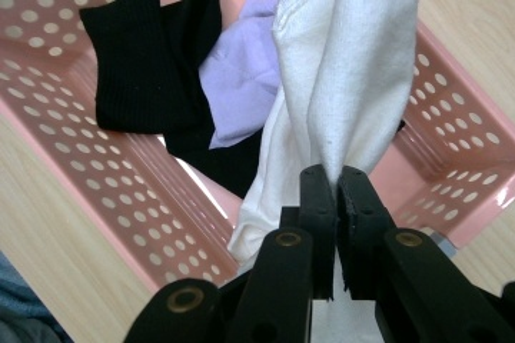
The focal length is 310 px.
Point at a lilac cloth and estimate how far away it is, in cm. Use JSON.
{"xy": [239, 67], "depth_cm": 23.6}
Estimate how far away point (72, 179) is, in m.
0.18
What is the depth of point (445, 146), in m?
0.23
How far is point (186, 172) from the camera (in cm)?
25.4
